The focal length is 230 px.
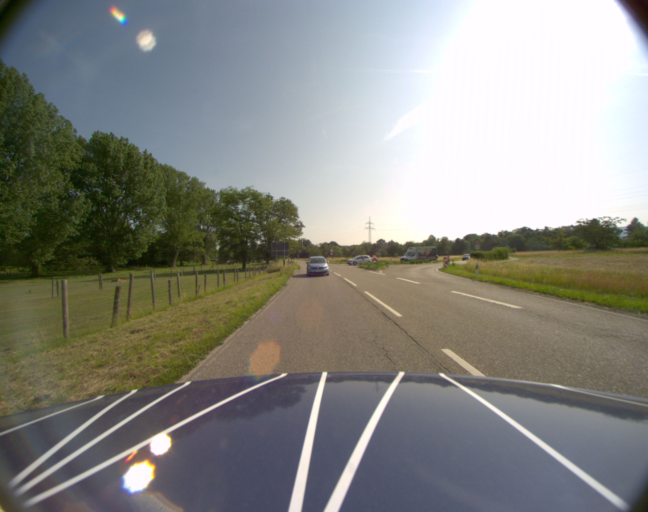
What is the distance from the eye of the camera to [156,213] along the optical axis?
56.9 metres

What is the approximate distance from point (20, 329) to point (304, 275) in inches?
591

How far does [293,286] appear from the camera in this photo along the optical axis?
1293 cm

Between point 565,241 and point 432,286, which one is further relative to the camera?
point 565,241

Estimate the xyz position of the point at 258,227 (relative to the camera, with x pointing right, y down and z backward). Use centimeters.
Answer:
(-1468, -686, -4967)

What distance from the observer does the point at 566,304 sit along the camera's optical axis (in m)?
7.21

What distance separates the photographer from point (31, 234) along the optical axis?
125 feet

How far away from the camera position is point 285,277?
665 inches

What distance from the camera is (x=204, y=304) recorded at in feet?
32.4

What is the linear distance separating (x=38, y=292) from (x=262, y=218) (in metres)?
34.2

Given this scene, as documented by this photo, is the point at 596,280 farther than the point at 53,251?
No

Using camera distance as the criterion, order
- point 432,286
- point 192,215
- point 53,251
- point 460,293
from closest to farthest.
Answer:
point 460,293, point 432,286, point 53,251, point 192,215

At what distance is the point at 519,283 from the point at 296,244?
4361 centimetres

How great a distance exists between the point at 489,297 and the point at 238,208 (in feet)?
163

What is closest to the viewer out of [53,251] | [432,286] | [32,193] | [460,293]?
[460,293]

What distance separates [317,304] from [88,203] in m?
57.5

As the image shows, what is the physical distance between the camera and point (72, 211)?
152ft

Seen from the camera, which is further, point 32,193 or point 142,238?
point 142,238

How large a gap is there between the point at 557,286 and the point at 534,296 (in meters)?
3.15

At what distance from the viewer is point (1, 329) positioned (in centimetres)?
885

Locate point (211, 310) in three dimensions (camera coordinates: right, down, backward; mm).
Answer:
(-3910, 1792, -7810)

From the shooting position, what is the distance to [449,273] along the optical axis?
18.5m

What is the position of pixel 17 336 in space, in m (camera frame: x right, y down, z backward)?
(-10.90, 2.75, -8.05)
